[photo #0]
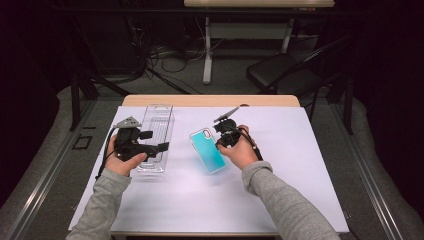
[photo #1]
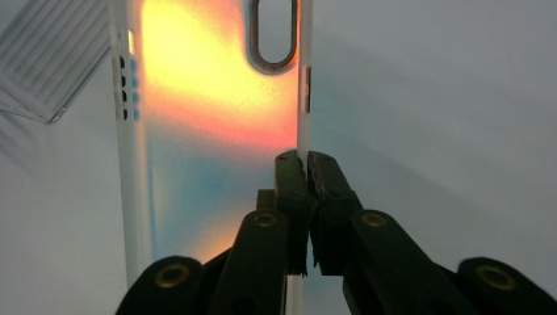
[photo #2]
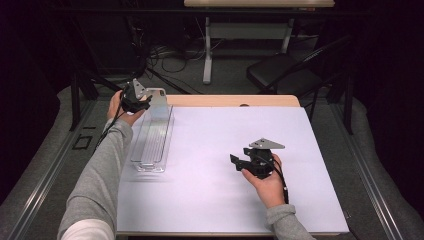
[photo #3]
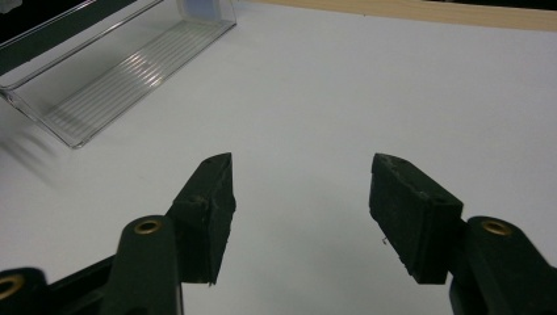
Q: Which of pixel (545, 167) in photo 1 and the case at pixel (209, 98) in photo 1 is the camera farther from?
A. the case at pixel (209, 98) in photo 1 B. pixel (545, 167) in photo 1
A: B.
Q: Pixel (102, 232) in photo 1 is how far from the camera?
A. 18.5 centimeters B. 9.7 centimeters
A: A.
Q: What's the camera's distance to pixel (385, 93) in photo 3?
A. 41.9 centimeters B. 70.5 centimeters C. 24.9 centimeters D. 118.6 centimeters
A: C.
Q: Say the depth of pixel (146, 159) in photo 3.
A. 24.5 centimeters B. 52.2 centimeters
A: A.
